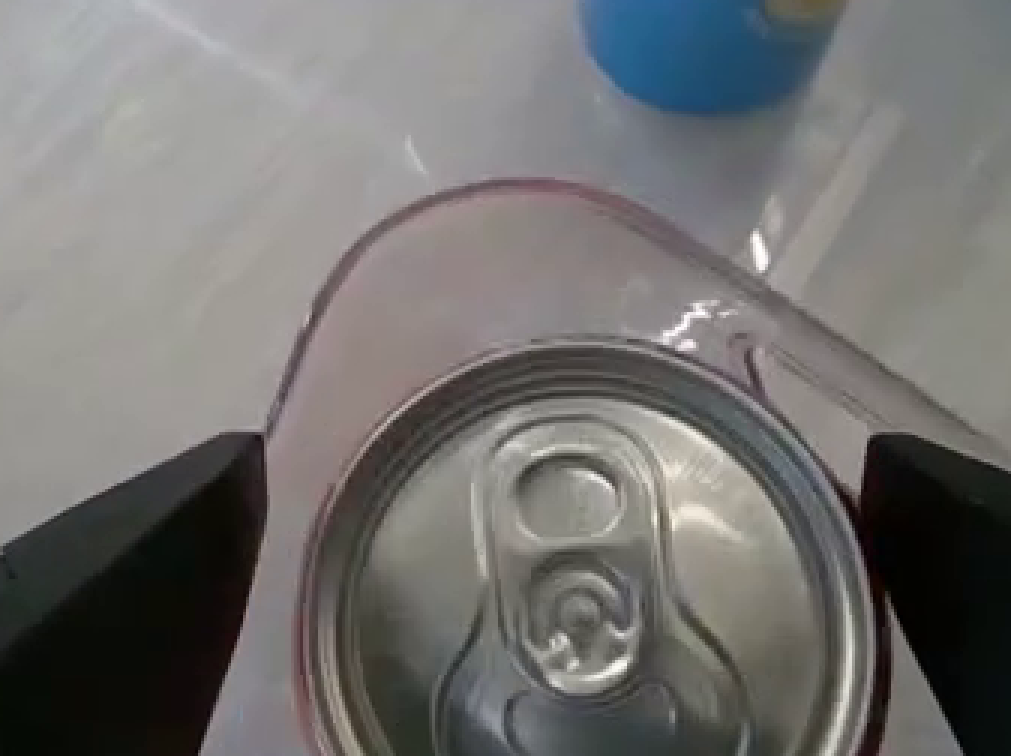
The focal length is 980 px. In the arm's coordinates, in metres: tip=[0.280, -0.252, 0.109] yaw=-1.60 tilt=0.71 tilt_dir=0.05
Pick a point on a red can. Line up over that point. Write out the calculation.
Red can: at (574, 634)
Spot straight below the gripper: (579, 481)
Offset right in the image ≈ -0.002 m
Offset up in the image ≈ -0.017 m
Image right, in the arm's axes = (cos(yaw), sin(yaw)) = (cos(-1.60), sin(-1.60)) = (-0.029, -1.000)
Image up, in the arm's axes = (-sin(yaw), cos(yaw)) = (1.000, -0.029)
Move = offset right · image right + offset up · image up = -0.002 · (-0.029, -1.000) + (-0.017) · (1.000, -0.029) = (-0.017, 0.002) m
Goal = tip + move = (0.280, -0.252) + (-0.017, 0.002) = (0.263, -0.250) m
Length of the move = √((-0.017)² + 0.002²) = 0.017 m
Lined up to begin with (within 0.02 m)? 0.017 < 0.02, so yes
